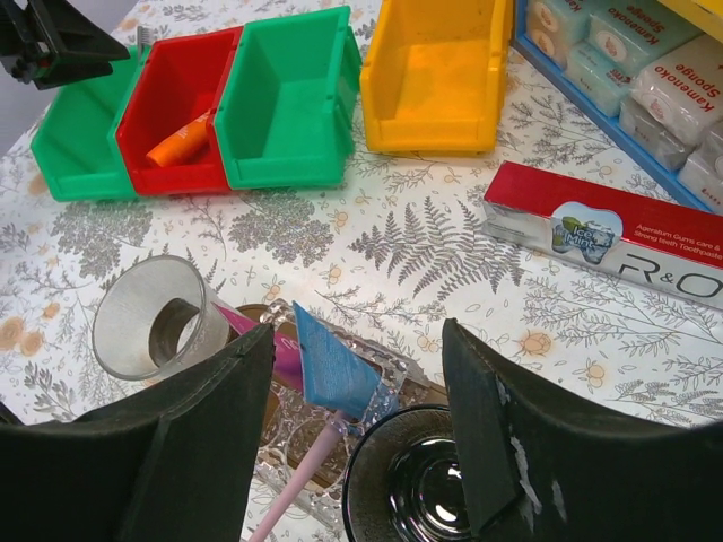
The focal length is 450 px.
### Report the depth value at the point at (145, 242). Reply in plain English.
The camera is 495 mm from the point at (145, 242).

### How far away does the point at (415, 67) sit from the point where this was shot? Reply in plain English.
Its depth is about 488 mm.

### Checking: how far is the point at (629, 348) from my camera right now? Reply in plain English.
Roughly 320 mm from the viewpoint.

